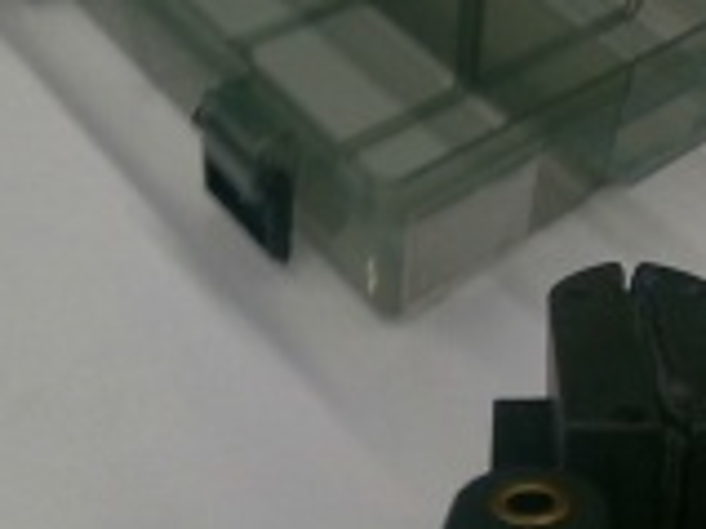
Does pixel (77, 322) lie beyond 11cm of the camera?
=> yep
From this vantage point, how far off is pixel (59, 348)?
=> ~20.2cm
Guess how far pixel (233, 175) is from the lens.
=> ~20.0cm
